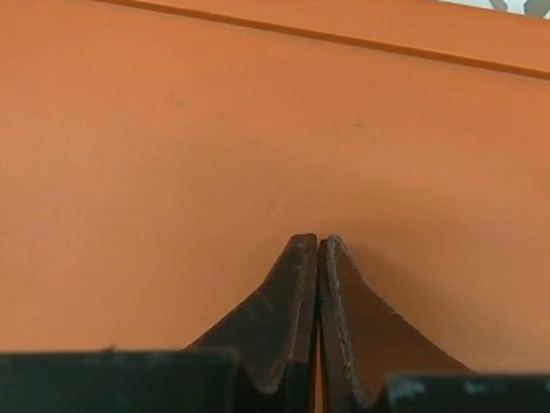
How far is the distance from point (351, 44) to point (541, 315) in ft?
0.259

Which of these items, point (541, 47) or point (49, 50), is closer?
point (541, 47)

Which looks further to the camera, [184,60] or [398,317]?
[184,60]

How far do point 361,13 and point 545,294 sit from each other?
80 millimetres

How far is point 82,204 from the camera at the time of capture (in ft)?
0.531

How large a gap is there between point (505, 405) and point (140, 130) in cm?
14.1

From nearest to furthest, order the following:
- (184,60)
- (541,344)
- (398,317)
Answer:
(398,317) < (541,344) < (184,60)

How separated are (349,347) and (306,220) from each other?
0.238 feet

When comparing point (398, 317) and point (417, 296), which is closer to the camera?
point (398, 317)

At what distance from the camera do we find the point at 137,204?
160mm

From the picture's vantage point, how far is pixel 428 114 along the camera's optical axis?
0.494ft

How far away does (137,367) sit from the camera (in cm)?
3.4

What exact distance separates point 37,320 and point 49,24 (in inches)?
3.00

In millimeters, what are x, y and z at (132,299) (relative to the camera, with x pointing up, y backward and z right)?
(-22, -158, -34)

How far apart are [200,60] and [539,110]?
3.34 inches

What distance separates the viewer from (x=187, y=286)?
0.156 meters

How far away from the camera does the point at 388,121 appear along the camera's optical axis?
152mm

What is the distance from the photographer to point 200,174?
15.8cm

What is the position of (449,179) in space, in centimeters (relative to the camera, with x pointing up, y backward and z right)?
(0.7, -14.8, 4.2)

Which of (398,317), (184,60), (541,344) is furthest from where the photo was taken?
(184,60)

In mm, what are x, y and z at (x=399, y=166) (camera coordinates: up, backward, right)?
(10, -151, 30)

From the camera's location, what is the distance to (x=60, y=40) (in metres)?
0.168

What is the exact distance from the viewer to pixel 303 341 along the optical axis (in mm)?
86
